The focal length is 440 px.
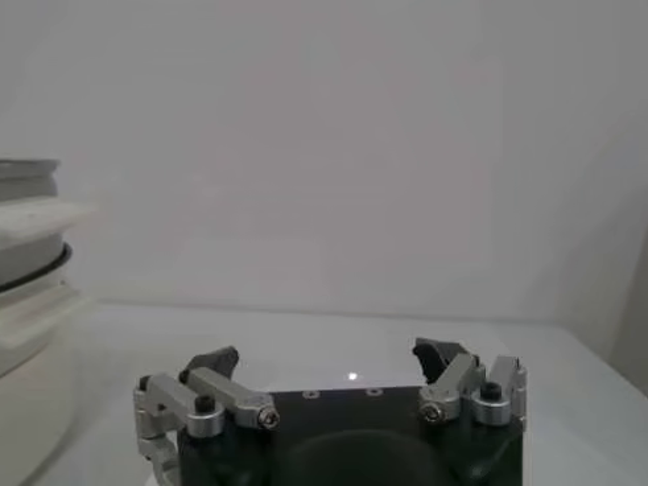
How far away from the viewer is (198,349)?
51.0 cm

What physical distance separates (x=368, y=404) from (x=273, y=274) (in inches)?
18.71

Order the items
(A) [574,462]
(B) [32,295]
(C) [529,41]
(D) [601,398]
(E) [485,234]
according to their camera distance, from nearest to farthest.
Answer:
1. (B) [32,295]
2. (A) [574,462]
3. (D) [601,398]
4. (C) [529,41]
5. (E) [485,234]

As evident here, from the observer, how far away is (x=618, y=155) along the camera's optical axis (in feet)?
1.778

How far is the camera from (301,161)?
57.5 cm

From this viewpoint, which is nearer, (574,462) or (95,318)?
(574,462)

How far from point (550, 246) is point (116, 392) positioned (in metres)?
0.543

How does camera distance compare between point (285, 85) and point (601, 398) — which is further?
point (285, 85)

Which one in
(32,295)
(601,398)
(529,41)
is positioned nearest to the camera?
(32,295)

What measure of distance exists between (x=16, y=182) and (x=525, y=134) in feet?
1.743

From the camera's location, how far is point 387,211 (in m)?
0.583

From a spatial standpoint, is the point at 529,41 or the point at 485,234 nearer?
the point at 529,41

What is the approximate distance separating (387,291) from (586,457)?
12.26 inches

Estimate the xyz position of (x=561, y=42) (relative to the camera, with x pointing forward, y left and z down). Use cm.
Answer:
(51.5, -27.4, -23.1)

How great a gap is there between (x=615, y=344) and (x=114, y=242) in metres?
0.718

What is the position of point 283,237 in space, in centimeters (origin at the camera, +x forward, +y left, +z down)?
(60.3, 5.8, -0.8)

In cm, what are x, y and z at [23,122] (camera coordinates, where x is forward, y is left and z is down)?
(59.0, 42.3, -17.0)

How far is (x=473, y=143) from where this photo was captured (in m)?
0.552

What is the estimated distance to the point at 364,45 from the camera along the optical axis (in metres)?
0.531

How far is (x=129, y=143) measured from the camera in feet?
1.922

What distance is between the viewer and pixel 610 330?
0.598 m

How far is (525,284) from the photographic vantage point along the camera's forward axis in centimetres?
59.3

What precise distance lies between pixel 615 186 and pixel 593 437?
32.5cm
